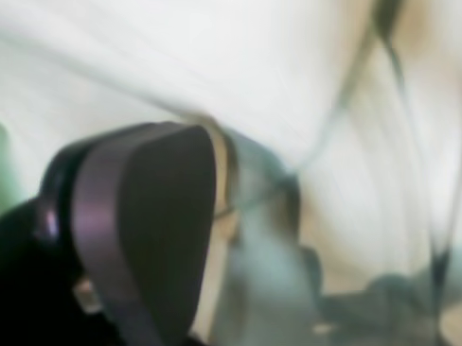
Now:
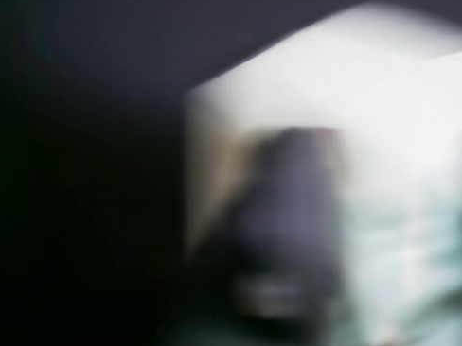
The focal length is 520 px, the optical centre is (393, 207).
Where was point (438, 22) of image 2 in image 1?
out of view
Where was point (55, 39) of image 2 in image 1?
out of view
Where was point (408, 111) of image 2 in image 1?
out of view
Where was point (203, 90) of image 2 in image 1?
out of view
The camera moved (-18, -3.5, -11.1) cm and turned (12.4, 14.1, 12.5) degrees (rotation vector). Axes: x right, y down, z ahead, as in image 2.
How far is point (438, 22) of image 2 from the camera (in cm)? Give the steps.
Same point in image 1: out of view, so can't triangulate
Estimated depth ≈ 20.4 cm
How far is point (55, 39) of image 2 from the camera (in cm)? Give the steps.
Same point in image 1: out of view, so can't triangulate
Estimated depth ≈ 21.5 cm
